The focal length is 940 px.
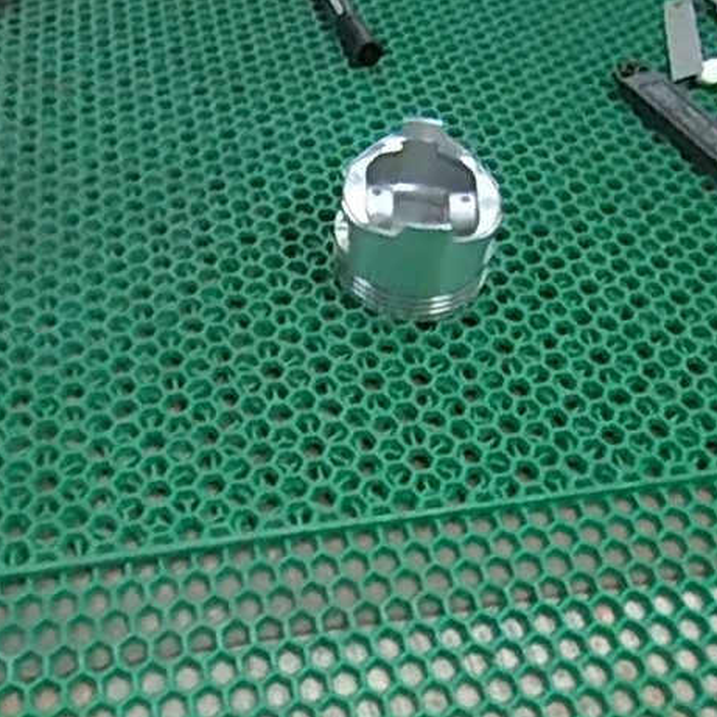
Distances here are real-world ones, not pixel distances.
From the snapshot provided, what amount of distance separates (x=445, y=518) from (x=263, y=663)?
8.9 cm

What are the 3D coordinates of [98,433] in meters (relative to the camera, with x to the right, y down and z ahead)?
(-0.104, 0.030, 0.372)

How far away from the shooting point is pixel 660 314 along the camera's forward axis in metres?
0.442

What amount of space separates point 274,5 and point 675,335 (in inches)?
12.85

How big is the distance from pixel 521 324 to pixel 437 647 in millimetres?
160

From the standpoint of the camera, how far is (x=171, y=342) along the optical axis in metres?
0.405

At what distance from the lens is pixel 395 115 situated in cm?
52.2

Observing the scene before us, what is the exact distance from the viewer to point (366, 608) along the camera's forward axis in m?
0.339

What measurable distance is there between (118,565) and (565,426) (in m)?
0.189

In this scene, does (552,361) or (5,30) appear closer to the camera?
(552,361)

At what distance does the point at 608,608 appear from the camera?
35.0 centimetres

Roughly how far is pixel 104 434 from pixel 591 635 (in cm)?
20.0

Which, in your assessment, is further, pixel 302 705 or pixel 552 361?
pixel 552 361

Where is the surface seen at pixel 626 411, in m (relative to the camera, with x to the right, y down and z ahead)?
(0.114, 0.023, 0.405)

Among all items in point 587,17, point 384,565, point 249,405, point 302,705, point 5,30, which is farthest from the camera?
point 587,17

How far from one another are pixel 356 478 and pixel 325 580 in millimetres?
44

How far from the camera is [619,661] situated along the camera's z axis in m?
0.338

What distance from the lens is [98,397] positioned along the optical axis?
38.3 cm

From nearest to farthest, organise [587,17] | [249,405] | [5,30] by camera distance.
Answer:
[249,405] → [5,30] → [587,17]

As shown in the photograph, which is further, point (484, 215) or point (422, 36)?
point (422, 36)

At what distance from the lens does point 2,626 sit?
322mm

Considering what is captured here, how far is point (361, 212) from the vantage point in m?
0.404

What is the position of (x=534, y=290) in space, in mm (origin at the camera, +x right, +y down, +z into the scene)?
(83, -32, 447)
